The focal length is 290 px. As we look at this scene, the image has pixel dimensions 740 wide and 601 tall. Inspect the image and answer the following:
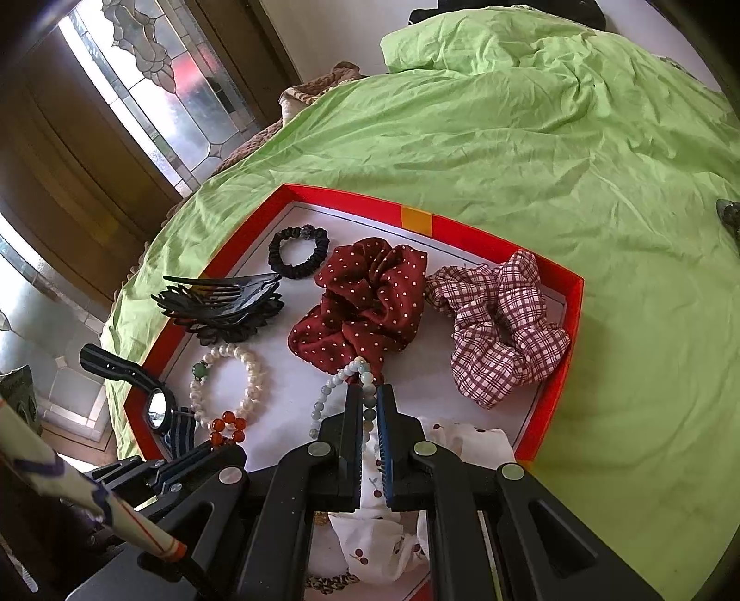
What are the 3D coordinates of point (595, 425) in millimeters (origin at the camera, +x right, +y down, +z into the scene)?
(138, 64, 119)

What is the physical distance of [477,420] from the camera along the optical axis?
0.139 meters

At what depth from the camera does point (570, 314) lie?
0.139 metres

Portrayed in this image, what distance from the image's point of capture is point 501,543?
0.157ft

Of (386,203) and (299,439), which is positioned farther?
(386,203)

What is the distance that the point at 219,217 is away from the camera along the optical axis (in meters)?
0.300

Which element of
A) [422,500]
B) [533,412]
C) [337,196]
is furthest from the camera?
[337,196]

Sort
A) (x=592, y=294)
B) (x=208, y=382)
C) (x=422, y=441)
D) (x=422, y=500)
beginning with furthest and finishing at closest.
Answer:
1. (x=208, y=382)
2. (x=592, y=294)
3. (x=422, y=441)
4. (x=422, y=500)

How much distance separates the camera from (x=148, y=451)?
0.159 meters

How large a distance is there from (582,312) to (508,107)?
287 mm

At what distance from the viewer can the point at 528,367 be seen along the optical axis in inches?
4.82

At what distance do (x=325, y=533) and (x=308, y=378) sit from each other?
0.097 metres

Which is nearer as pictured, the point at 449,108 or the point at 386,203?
the point at 386,203

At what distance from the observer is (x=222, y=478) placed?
0.062 meters

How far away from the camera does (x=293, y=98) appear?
43.9 centimetres

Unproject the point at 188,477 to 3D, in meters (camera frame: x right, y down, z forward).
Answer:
(-0.092, 0.083, 0.110)

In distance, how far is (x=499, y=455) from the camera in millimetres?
94

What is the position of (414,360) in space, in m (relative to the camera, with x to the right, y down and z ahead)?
(0.029, 0.024, 0.165)

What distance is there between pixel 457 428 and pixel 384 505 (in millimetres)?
47

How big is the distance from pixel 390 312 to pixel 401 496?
0.102 meters

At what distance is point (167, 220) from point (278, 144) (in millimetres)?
271

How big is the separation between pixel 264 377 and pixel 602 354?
0.229 m

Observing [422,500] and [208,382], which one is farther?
[208,382]
